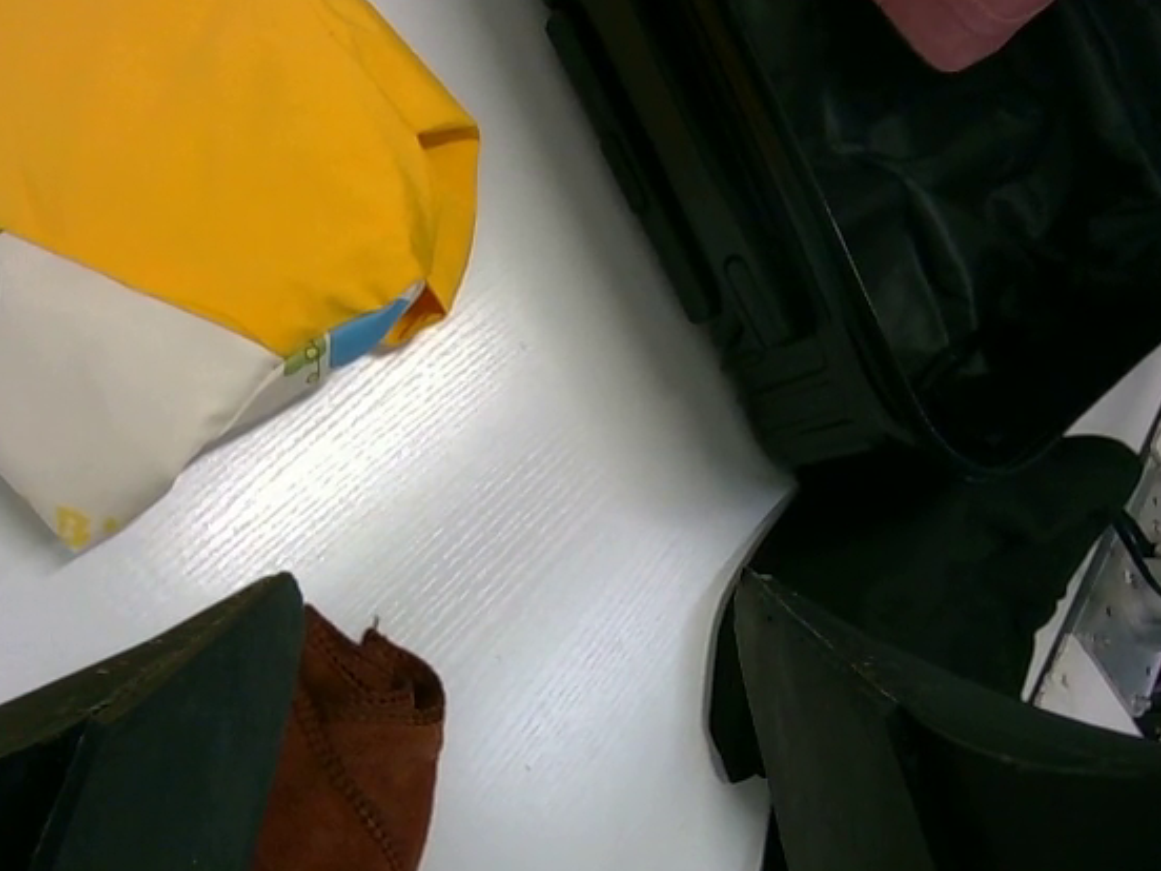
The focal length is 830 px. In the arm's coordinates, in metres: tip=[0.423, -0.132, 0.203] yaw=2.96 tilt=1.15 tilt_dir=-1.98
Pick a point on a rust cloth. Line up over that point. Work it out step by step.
Rust cloth: at (358, 829)
Going straight down, the gripper lands at: (319, 641)
Gap right in the image ≈ 0.007 m
Gap up in the image ≈ -0.061 m
Image right, in the arm's axes = (cos(yaw), sin(yaw)) = (cos(2.96), sin(2.96)) = (-0.984, 0.181)
Image up, in the arm's axes = (-sin(yaw), cos(yaw)) = (-0.181, -0.984)
Move = gap right · image right + gap up · image up = 0.007 · (-0.984, 0.181) + (-0.061) · (-0.181, -0.984) = (0.004, 0.061) m
Target = tip + move = (0.423, -0.132) + (0.004, 0.061) = (0.427, -0.071) m
Length of the move = √(0.004² + 0.061²) = 0.061 m
Lined up before moving (within 0.02 m)? 0.061 ≥ 0.02, so no
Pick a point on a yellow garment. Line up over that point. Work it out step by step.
Yellow garment: at (148, 175)
Going straight down, the gripper lands at: (319, 641)
Gap right in the image ≈ -0.072 m
Gap up in the image ≈ 0.141 m
Image right, in the arm's axes = (cos(yaw), sin(yaw)) = (cos(2.96), sin(2.96)) = (-0.984, 0.181)
Image up, in the arm's axes = (-sin(yaw), cos(yaw)) = (-0.181, -0.984)
Move = gap right · image right + gap up · image up = -0.072 · (-0.984, 0.181) + 0.141 · (-0.181, -0.984) = (0.045, -0.152) m
Target = tip + move = (0.423, -0.132) + (0.045, -0.152) = (0.468, -0.284) m
Length of the move = √(0.045² + (-0.152)²) = 0.159 m
Lined up before moving (within 0.02 m)? 0.159 ≥ 0.02, so no
